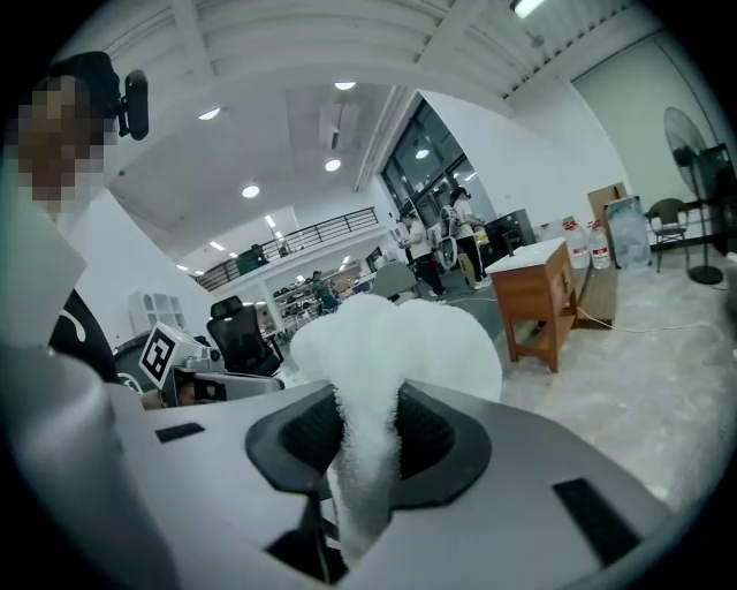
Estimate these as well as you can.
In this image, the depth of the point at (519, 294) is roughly 0.89 meters.
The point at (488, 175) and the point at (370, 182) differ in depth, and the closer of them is the point at (488, 175).
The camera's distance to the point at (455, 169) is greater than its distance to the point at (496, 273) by 2.50 meters.
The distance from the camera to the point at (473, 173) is 3.13 meters.
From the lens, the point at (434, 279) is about 2.95 meters away.
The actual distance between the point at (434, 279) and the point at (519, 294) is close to 2.08 meters.
